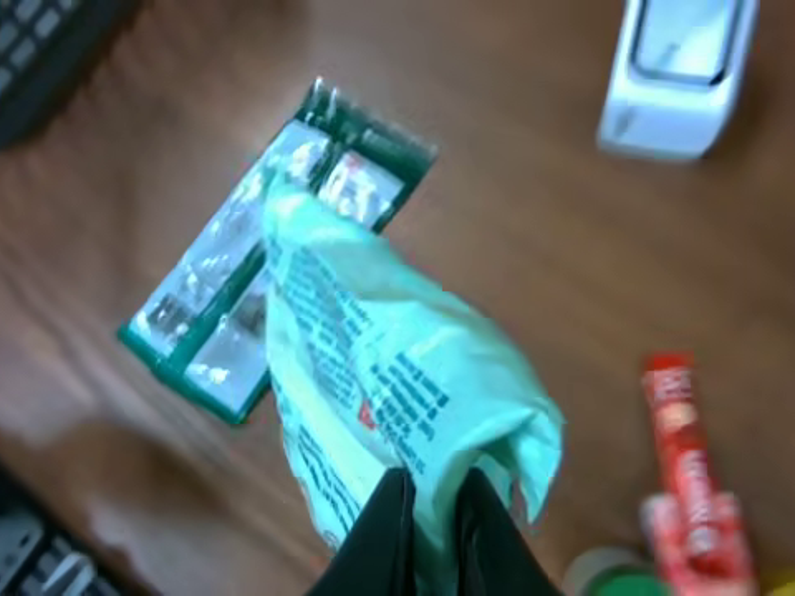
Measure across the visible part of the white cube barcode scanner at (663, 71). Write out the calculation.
Physical size ≈ 8.9 cm
Opposite edges: (615, 61), (737, 87)
Size in pixels = sqrt((737 - 615)^2 + (87 - 61)^2) = 125 px
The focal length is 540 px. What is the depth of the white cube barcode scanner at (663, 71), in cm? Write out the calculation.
Depth = focal length * physical size / size in pixels = 540 * 8.9 / 125 = 38.4 cm
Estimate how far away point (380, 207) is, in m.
0.47
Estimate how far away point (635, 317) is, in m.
0.42
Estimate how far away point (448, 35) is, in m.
0.51
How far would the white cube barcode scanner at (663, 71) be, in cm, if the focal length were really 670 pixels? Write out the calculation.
Depth = focal length * physical size / size in pixels = 670 * 8.9 / 125 = 47.7 cm
